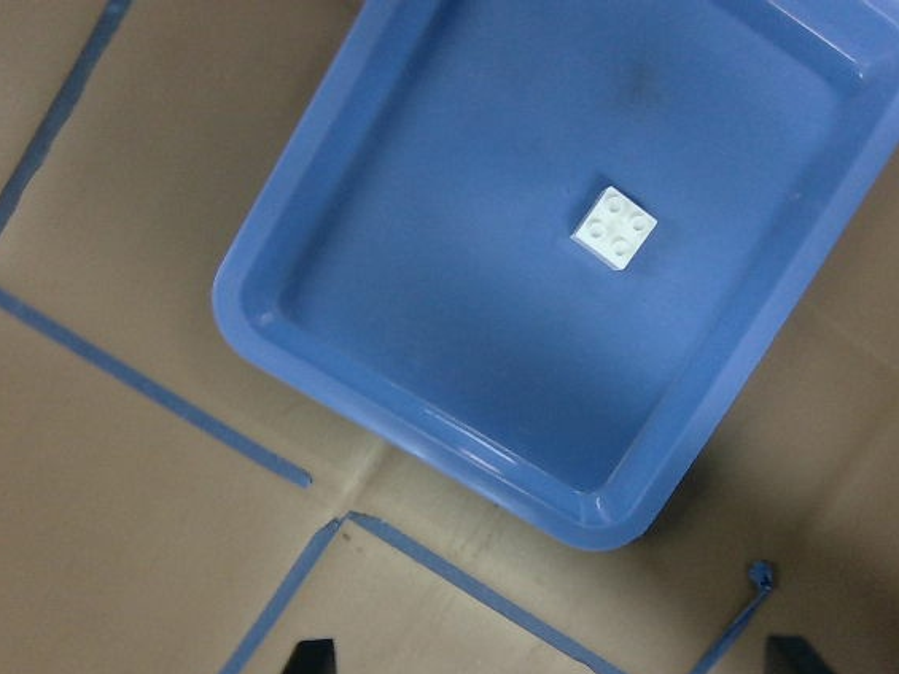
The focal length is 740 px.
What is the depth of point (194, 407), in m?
0.44
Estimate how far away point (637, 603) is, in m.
0.47
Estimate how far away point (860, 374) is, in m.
0.45
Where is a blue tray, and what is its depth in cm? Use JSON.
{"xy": [406, 277], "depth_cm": 43.2}
